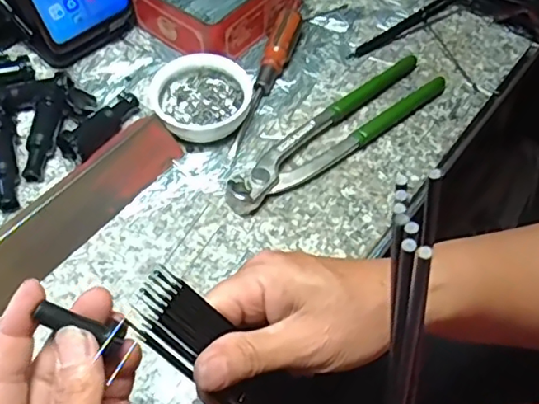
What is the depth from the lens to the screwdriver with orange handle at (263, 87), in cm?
44.1
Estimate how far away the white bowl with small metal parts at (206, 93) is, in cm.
42.6
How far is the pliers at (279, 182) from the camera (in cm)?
42.0
